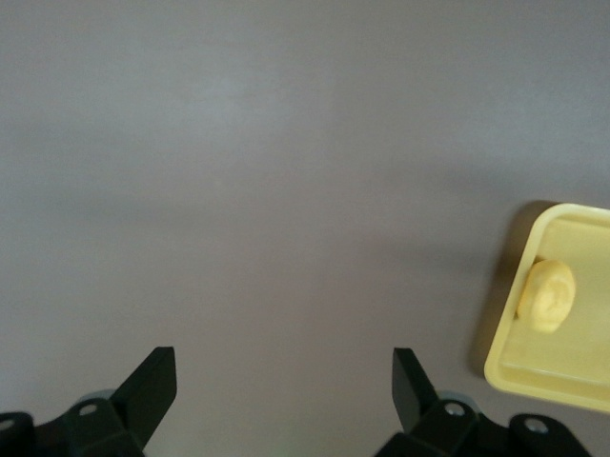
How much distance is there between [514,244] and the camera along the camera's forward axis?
0.465 metres

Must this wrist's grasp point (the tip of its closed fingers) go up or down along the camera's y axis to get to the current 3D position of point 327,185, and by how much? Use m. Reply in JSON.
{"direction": "up", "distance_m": 0.123}

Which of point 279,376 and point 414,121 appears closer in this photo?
point 414,121

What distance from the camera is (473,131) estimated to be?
1.438 ft

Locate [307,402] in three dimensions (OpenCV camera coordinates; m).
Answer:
(-0.001, 0.261, 0.566)

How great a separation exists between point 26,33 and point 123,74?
13.9 centimetres

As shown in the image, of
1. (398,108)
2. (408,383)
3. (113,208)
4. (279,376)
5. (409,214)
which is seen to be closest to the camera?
(408,383)

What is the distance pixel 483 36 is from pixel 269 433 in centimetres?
63.0

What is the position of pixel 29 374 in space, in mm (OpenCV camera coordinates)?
(-478, 244, 628)

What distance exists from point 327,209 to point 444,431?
0.400m

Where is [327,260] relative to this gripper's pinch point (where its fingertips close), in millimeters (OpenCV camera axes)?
(37, -24, 340)

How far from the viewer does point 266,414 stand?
58.2 cm

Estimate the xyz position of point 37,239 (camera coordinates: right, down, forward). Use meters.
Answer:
(-0.412, 0.011, 0.558)

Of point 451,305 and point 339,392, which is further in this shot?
point 339,392

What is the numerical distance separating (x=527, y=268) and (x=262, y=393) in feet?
1.365

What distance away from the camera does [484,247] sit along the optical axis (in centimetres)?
47.2

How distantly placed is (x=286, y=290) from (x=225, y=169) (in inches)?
7.35

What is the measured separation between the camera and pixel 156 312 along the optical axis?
22.10 inches

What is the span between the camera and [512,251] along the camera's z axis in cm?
46.8

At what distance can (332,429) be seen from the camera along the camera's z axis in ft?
1.878

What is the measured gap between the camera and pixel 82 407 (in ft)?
0.342

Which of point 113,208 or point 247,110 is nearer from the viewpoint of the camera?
point 247,110

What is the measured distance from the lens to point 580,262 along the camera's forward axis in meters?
0.461

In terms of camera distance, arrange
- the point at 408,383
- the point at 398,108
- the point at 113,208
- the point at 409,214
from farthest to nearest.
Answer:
the point at 113,208 → the point at 409,214 → the point at 398,108 → the point at 408,383

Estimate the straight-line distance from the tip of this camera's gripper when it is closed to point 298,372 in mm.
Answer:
418

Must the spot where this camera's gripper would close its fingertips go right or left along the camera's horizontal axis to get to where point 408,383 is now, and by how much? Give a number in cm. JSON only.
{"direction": "right", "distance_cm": 4.5}

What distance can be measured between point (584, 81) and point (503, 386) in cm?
39.0
